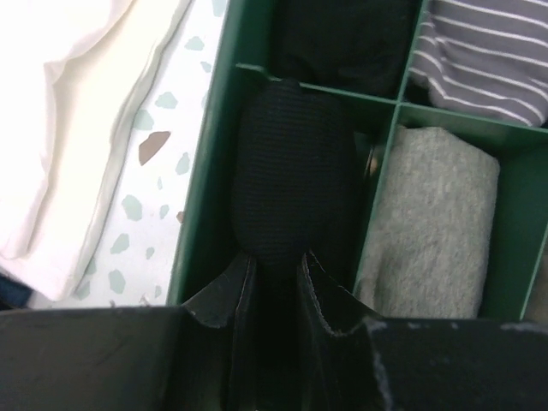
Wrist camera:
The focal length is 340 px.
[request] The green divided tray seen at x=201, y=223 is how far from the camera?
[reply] About 12.3 cm.
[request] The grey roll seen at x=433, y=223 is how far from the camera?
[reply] About 13.1 cm.
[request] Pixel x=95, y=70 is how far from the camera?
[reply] About 19.5 cm.
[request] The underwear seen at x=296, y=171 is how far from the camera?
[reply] About 11.8 cm.
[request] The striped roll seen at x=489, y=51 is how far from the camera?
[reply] About 12.4 cm.
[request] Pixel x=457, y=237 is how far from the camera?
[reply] About 13.2 cm.
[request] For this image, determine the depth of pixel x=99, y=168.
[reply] About 20.3 cm.
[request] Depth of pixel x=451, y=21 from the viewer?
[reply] About 12.7 cm.
